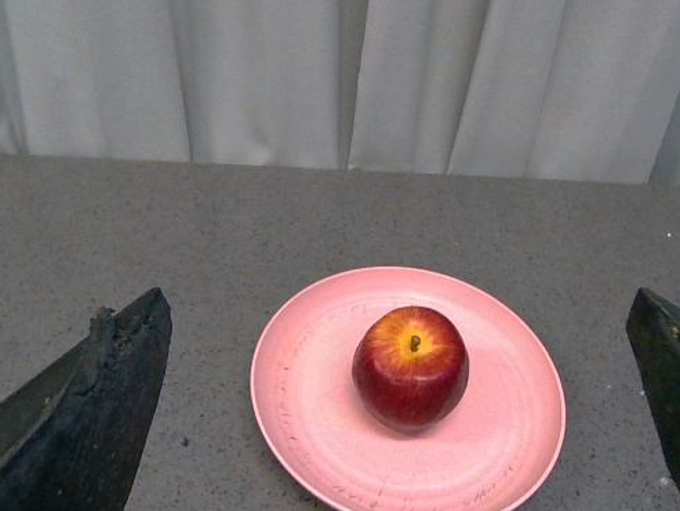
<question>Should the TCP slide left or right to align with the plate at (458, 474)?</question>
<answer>The side of the gripper that the plate at (458, 474) is on is the right.</answer>
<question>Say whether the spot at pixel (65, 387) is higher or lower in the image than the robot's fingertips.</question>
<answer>In the image, the spot at pixel (65, 387) appears lower than the robot's fingertips.</answer>
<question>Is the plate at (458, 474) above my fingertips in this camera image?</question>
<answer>No.</answer>
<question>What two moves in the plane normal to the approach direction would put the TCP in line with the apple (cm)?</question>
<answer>To face the apple head-on, the hand should translate 4 cm to the right and 20 cm down.</answer>
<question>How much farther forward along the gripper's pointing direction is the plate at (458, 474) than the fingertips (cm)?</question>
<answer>Along where the gripper points, the separation between its tips and the plate at (458, 474) is 15 cm.</answer>
